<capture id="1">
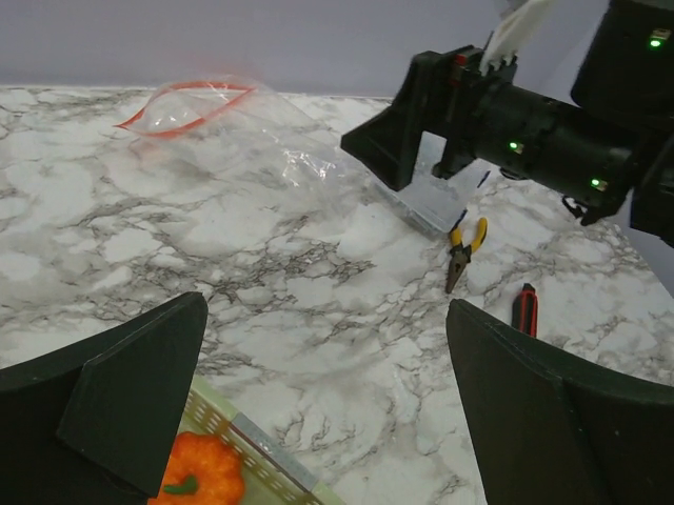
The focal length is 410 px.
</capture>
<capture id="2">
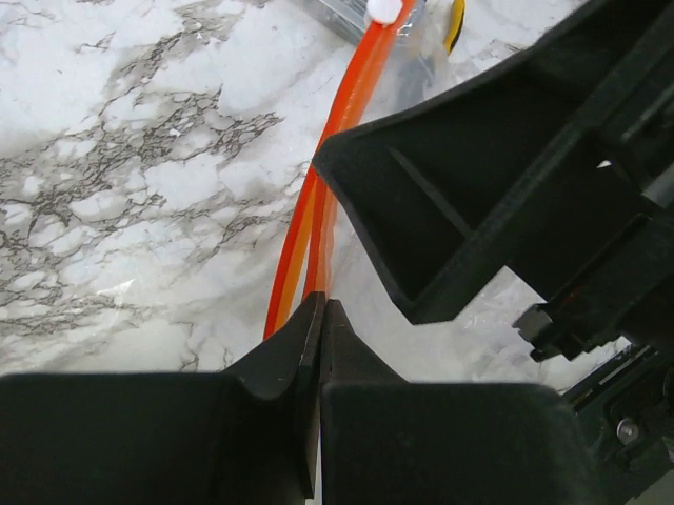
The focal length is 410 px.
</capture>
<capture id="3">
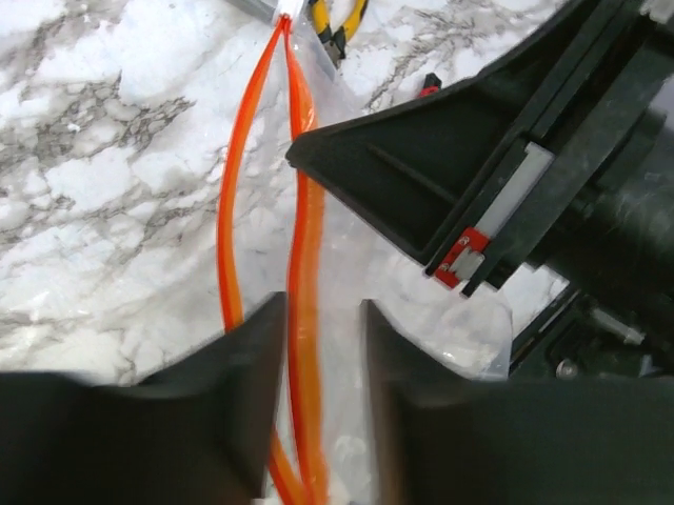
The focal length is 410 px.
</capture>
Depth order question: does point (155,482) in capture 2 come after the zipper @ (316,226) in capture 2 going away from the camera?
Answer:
No.
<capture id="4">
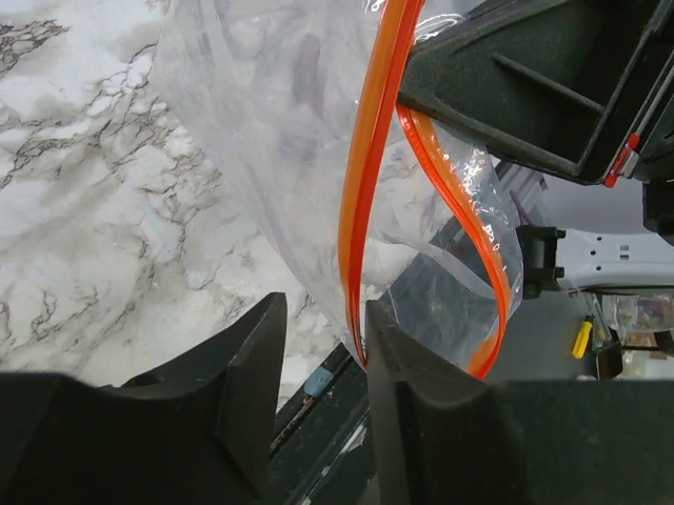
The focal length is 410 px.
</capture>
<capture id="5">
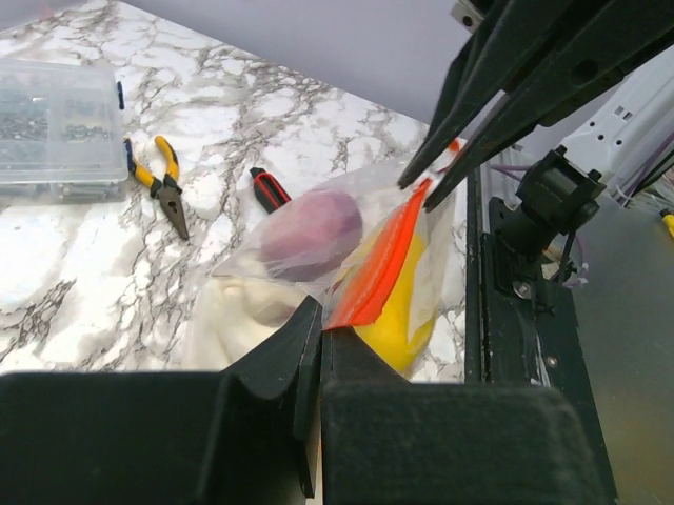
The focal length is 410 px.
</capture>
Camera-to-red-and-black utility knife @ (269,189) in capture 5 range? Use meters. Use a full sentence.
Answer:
From where the picture was taken, the red-and-black utility knife @ (269,189) in capture 5 is about 0.492 meters away.
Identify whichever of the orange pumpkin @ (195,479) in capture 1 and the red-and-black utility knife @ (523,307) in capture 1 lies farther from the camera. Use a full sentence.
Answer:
Measured from the camera, the farther of the orange pumpkin @ (195,479) in capture 1 and the red-and-black utility knife @ (523,307) in capture 1 is the red-and-black utility knife.
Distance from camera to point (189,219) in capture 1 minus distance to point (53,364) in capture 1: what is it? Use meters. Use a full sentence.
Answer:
The difference in camera distance, point (189,219) in capture 1 minus point (53,364) in capture 1, is 0.407 meters.
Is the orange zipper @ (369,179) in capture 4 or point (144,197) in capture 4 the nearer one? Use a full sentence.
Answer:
In the depth comparison of the orange zipper @ (369,179) in capture 4 and point (144,197) in capture 4, the closer one is the orange zipper @ (369,179) in capture 4.
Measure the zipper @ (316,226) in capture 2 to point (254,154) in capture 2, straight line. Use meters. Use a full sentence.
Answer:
From the zipper @ (316,226) in capture 2 to point (254,154) in capture 2 it is 0.214 meters.
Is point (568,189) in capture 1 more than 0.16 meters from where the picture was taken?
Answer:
Yes.
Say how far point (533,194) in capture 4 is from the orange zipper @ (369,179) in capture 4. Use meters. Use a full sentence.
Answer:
A straight line from point (533,194) in capture 4 to the orange zipper @ (369,179) in capture 4 would be 0.743 meters long.
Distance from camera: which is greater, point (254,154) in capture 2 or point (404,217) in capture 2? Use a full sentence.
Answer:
For point (254,154) in capture 2 versus point (404,217) in capture 2, the deeper object is point (254,154) in capture 2.
